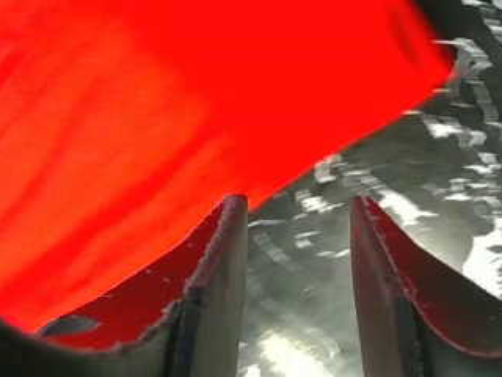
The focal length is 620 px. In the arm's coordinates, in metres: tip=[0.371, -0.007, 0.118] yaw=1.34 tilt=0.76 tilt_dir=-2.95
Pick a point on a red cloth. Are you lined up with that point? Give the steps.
Red cloth: at (118, 11)
Spot straight below the gripper: (396, 133)
Offset right in the image ~ -0.120 m
Offset up in the image ~ 0.049 m
Image right, in the arm's axes = (cos(yaw), sin(yaw)) = (cos(1.34), sin(1.34)) = (0.229, 0.973)
Image up, in the arm's axes = (-sin(yaw), cos(yaw)) = (-0.973, 0.229)
Move = offset right * image right + offset up * image up = -0.120 * (0.229, 0.973) + 0.049 * (-0.973, 0.229) = (-0.075, -0.106) m
Goal = tip + move = (0.371, -0.007) + (-0.075, -0.106) = (0.296, -0.113) m
Length of the move = sqrt((-0.075)**2 + (-0.106)**2) = 0.130 m
Lined up (within 0.02 m)? 0.130 >= 0.02, so no
